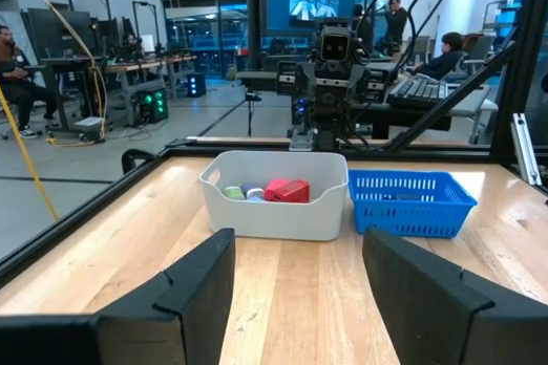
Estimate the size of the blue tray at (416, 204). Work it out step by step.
Real span ≈ 14.2 cm
Edges: (354, 202), (473, 206)
Span in the image = √((473 - 354)² + (206 - 202)²) = 119 px
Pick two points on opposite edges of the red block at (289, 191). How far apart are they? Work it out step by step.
Real span ≈ 5.2 cm
Edges: (273, 191), (309, 191)
Span in the image = 309 - 273 = 36 px
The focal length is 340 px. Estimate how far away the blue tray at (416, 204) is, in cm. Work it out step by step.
Depth = focal length · real span / span in the image = 340 · 14.2 / 119 = 40.6 cm
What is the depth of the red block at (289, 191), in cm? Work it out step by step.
Depth = focal length · real span / span in the image = 340 · 5.2 / 36 = 49.1 cm
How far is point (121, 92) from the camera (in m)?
4.426
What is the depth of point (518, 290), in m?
0.351
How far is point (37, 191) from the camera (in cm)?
273.5
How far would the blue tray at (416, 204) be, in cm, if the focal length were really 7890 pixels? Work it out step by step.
Depth = focal length · real span / span in the image = 7890 · 14.2 / 119 = 941.5 cm
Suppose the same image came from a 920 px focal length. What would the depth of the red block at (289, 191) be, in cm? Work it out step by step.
Depth = focal length · real span / span in the image = 920 · 5.2 / 36 = 132.9 cm
